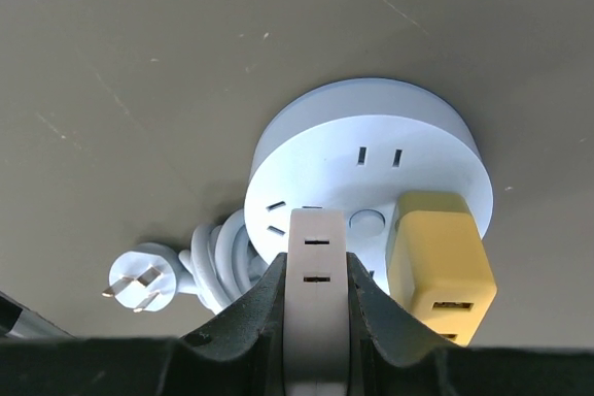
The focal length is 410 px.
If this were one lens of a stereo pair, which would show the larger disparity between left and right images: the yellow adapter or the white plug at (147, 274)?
the yellow adapter
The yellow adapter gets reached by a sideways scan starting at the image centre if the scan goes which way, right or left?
right
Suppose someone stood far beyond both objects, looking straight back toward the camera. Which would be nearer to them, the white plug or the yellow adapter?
the white plug
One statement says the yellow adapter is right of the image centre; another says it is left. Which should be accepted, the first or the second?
the first
